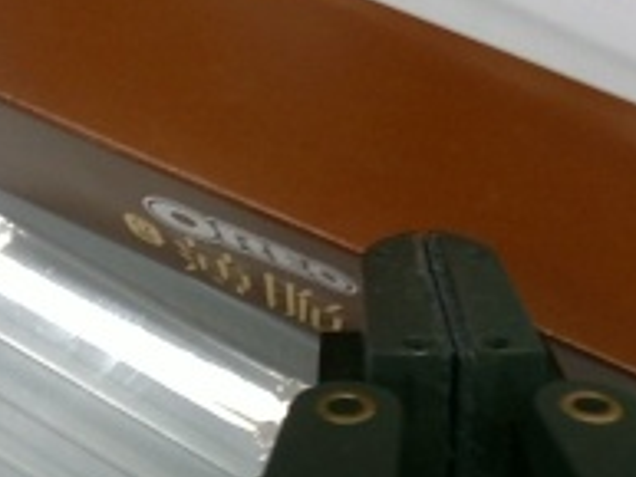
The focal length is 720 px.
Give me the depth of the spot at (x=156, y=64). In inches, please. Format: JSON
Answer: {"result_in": 4.0}
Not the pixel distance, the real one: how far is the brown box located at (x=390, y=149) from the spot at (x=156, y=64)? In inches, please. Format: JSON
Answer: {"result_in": 1.4}
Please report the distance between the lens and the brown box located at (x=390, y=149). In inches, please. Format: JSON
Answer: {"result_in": 3.7}
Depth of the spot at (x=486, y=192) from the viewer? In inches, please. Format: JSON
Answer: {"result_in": 3.6}
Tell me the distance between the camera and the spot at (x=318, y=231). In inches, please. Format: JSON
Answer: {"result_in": 3.6}
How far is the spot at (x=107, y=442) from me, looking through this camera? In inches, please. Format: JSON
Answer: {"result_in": 6.0}
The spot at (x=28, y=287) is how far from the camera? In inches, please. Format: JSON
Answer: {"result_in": 6.6}
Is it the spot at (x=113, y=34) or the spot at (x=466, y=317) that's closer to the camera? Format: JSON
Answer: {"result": "spot at (x=466, y=317)"}
